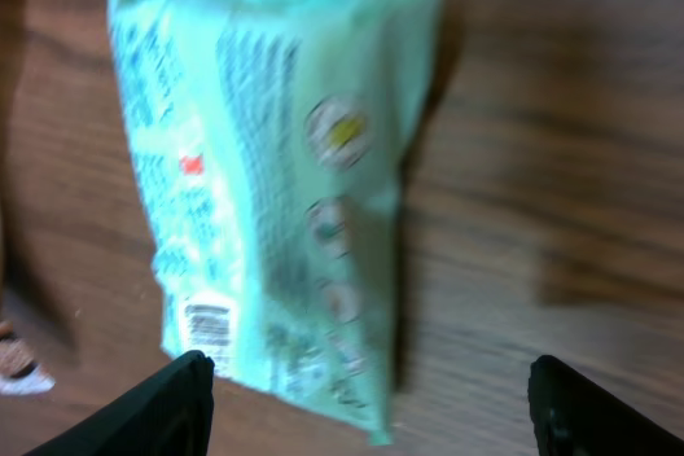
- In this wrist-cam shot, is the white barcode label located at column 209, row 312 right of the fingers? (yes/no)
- no
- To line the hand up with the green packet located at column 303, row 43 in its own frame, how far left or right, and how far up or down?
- 0.6 in to the left, then 2.7 in up
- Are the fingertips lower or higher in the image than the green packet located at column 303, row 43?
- lower
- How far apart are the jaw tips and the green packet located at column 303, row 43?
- 2.9 in
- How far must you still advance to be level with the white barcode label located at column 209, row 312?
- 1.1 in
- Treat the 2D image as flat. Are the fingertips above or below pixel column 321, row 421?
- above
